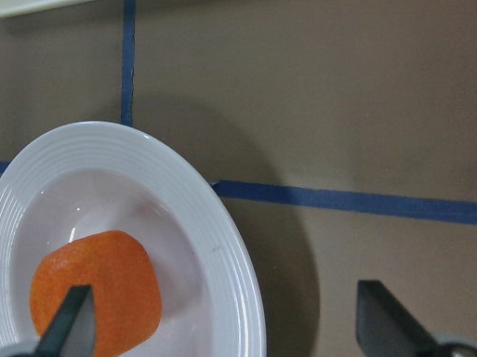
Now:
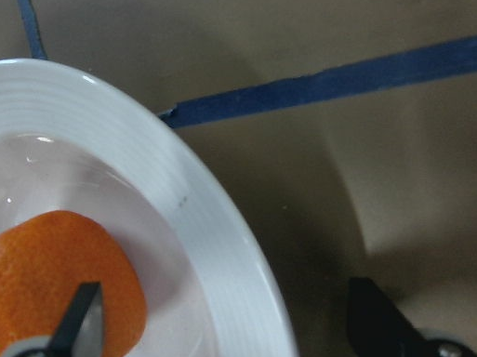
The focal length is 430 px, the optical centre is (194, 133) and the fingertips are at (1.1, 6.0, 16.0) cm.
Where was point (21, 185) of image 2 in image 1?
[86, 202]
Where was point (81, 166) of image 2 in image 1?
[138, 203]
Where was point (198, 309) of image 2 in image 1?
[198, 322]
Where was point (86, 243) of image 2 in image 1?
[137, 258]
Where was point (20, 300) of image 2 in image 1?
[96, 286]
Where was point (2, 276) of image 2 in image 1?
[85, 267]
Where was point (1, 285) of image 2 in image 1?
[84, 273]
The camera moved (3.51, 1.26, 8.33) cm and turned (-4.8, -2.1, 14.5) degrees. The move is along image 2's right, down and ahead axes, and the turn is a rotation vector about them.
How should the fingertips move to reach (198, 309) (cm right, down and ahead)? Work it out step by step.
Match in image 1: (198, 322)
Lens distortion: small
Without the rotation = (198, 322) rotated by (4.8, 2.1, -14.5) degrees = (255, 273)
Parallax in x = 255 - 198 = 57 px
Pixels from centre = 255 - 194 = 61 px
Depth = (focal length · move right - pixels from centre · move ahead) / parallax = (430 · 3.51 - 61 · 8.33) / 57 = (1509.3 - 508.13) / 57 = 1001.17 / 57 = 17.6 cm
Right of the camera = (x - centre x) · depth / focal length = (198 - 194) · 17.6 / 430 = 0.2 cm
Down from the camera = (y - centre y) · depth / focal length = (309 - 133) · 17.6 / 430 = 7.2 cm
From the fingertips = (right, down, depth) - fingertips = (0.2, 7.2, 17.6) - (1.1, 6.0, 16.0) = (-0.9, 1.2, 1.6) cm
If I closed now, would that point be between the fingertips? maybe
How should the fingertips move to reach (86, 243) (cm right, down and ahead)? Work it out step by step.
Match in image 1: (137, 258)
Lens distortion: small
Without the rotation = (137, 258) rotated by (4.8, 2.1, -14.5) degrees = (182, 228)
Parallax in x = 182 - 86 = 96 px
Pixels from centre = 182 - 194 = -12 px
Depth = (focal length · move right - pixels from centre · move ahead) / parallax = (430 · 3.51 - (-12) · 8.33) / 96 = (1509.3 - (-99.96)) / 96 = 1609.26 / 96 = 16.8 cm
Right of the camera = (x - centre x) · depth / focal length = (86 - 194) · 16.8 / 430 = -4.2 cm
Down from the camera = (y - centre y) · depth / focal length = (243 - 133) · 16.8 / 430 = 4.3 cm
From the fingertips = (right, down, depth) - fingertips = (-4.2, 4.3, 16.8) - (1.1, 6.0, 16.0) = (-5.3, -1.7, 0.8) cm
If I closed now, would that point be between the fingertips? no
